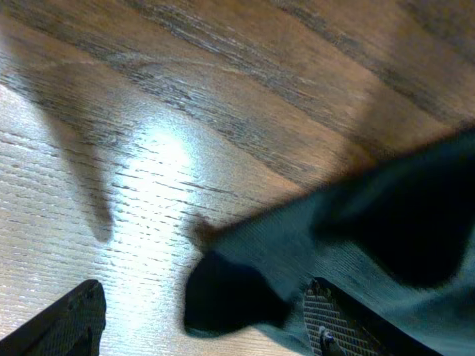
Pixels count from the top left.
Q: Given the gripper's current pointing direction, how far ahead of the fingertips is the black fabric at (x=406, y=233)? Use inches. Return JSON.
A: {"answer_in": 0.6}
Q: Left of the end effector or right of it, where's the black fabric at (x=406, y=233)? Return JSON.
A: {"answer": "right"}
